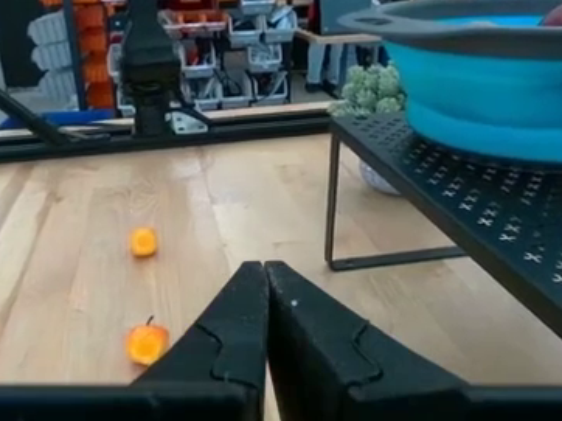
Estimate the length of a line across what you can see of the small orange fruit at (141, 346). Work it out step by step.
True span ≈ 3.0 cm
Edges: (130, 358), (162, 327)
Span in the image = √((162 − 130)² + (358 − 327)²) = 45 px
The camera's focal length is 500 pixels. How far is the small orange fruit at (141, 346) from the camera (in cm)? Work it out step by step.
Depth = focal length × true span / span in the image = 500 × 3.0 / 45 = 33.3 cm
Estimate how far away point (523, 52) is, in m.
0.228
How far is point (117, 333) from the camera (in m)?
0.388
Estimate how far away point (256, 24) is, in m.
2.331
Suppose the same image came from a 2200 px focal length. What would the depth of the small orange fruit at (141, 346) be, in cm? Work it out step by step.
Depth = focal length × true span / span in the image = 2200 × 3.0 / 45 = 146.7 cm
